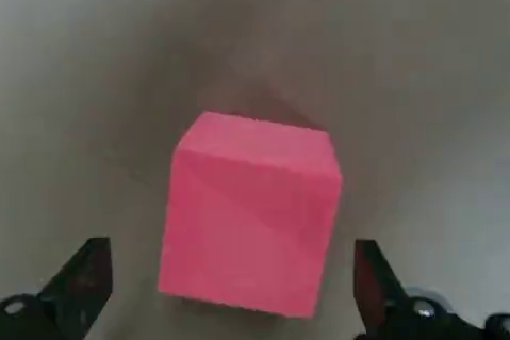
in-plane offset from the gripper axis to the red block located at (x=257, y=184): 0.8 cm to the right, then 3.0 cm up
